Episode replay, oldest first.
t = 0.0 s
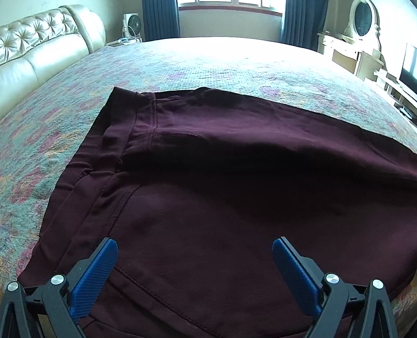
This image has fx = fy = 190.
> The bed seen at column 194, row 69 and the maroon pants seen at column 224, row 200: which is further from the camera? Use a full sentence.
In terms of distance to the camera, between the bed seen at column 194, row 69 and the maroon pants seen at column 224, row 200 the larger belongs to the bed.
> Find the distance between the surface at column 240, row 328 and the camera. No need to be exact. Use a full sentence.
The photo places the surface at column 240, row 328 at a depth of 9 cm.
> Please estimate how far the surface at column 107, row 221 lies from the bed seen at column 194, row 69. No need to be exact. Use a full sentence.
Between the surface at column 107, row 221 and the bed seen at column 194, row 69, the distance is 49 cm.
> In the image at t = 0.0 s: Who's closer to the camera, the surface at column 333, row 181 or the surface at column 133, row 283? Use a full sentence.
The nearer to the camera, of the surface at column 333, row 181 and the surface at column 133, row 283, is the surface at column 133, row 283.
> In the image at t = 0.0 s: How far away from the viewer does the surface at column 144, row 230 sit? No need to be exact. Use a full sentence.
In camera coordinates, the surface at column 144, row 230 has a depth of 15 cm.
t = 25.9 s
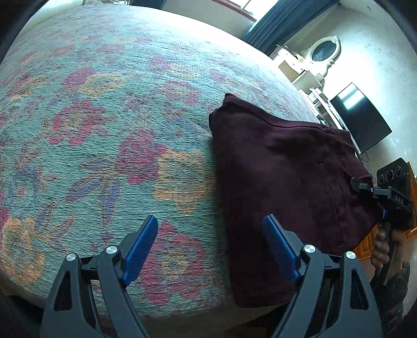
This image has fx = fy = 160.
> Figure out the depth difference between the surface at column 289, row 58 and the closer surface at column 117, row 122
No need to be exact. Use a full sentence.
With the surface at column 117, row 122 set to zero depth, the surface at column 289, row 58 sits at 159 cm.
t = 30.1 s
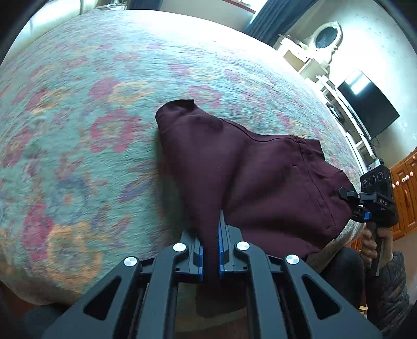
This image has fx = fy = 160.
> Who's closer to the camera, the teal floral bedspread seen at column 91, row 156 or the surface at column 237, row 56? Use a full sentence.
Comparing how far the teal floral bedspread seen at column 91, row 156 and the surface at column 237, row 56 are from the camera, the nearer is the teal floral bedspread seen at column 91, row 156.
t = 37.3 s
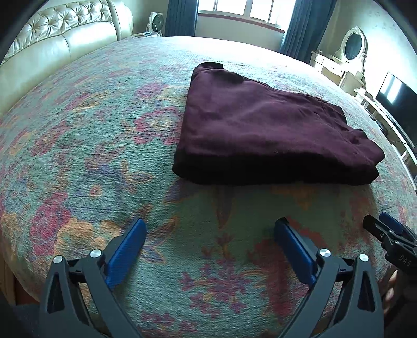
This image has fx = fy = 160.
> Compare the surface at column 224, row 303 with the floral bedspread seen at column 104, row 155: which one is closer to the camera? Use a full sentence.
Of the surface at column 224, row 303 and the floral bedspread seen at column 104, row 155, nearest the camera position is the surface at column 224, row 303.
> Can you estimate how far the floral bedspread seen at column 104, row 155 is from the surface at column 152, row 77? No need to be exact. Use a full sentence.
The distance of the surface at column 152, row 77 from the floral bedspread seen at column 104, row 155 is about 22 cm.
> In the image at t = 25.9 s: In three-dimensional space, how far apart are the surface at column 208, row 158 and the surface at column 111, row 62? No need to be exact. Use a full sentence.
The surface at column 111, row 62 lies at a distance from the surface at column 208, row 158 of about 26 cm.
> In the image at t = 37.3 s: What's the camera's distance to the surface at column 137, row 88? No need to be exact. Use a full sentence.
Seen from the camera, the surface at column 137, row 88 lies at a depth of 22 cm.
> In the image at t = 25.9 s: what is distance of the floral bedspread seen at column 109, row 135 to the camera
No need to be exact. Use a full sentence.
The camera is separated from the floral bedspread seen at column 109, row 135 by 15 cm.
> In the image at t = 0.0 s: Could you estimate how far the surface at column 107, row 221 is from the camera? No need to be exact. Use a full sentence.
The surface at column 107, row 221 lies at roughly 15 cm from the camera.
